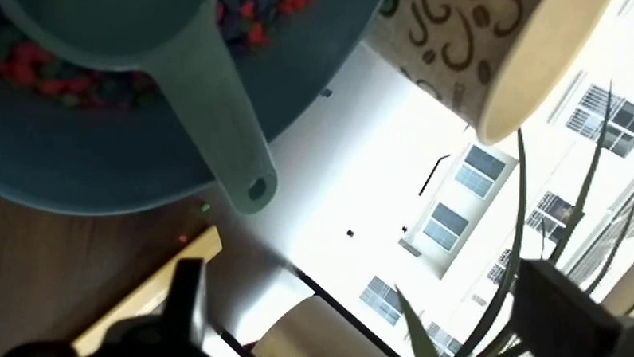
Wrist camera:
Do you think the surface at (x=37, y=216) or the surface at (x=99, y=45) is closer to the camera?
the surface at (x=99, y=45)
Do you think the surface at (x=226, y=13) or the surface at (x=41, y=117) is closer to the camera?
the surface at (x=41, y=117)
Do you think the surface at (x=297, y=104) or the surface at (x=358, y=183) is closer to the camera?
the surface at (x=297, y=104)
